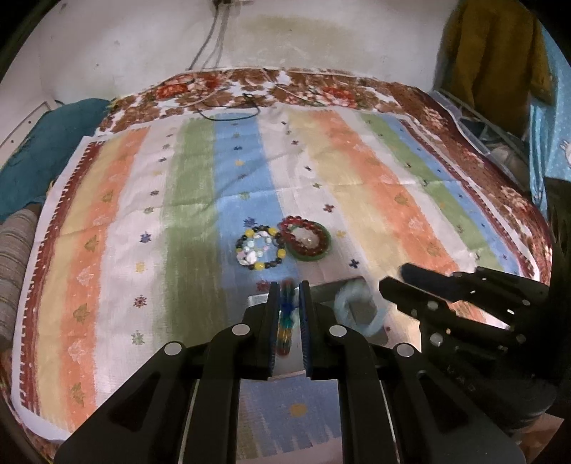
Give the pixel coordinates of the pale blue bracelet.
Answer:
(357, 311)

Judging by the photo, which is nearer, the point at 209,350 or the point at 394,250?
the point at 209,350

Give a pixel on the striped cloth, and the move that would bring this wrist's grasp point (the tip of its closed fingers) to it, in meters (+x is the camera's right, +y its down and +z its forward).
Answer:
(375, 214), offset (0.167, -0.075, 0.272)

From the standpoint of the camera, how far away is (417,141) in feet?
2.20

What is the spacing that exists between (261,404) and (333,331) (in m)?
0.21

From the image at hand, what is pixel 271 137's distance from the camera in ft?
1.73

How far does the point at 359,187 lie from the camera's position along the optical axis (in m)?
0.44

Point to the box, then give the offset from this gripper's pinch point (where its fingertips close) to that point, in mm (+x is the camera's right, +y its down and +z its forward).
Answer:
[343, 286], offset (63, 24, 116)

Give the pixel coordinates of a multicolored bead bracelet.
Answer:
(286, 321)

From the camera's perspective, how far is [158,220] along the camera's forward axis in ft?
1.12

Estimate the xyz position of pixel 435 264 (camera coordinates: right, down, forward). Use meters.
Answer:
(0.278, 0.055, 0.347)

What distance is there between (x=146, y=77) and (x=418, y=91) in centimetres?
134.4

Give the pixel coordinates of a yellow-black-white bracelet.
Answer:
(260, 248)

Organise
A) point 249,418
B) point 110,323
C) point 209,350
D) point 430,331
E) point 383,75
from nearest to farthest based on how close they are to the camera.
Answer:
point 209,350, point 430,331, point 249,418, point 110,323, point 383,75

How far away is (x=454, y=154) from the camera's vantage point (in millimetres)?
688

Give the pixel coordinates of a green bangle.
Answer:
[307, 239]

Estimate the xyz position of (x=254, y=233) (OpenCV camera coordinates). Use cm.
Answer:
(-5.5, -0.2, 34.8)

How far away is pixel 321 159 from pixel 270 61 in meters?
0.65

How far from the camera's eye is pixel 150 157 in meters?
0.45

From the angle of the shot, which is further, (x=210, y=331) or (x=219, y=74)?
(x=219, y=74)

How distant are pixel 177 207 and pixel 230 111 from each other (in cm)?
43.1

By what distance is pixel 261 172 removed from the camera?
1.428 ft

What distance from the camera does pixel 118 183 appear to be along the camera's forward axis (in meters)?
0.39
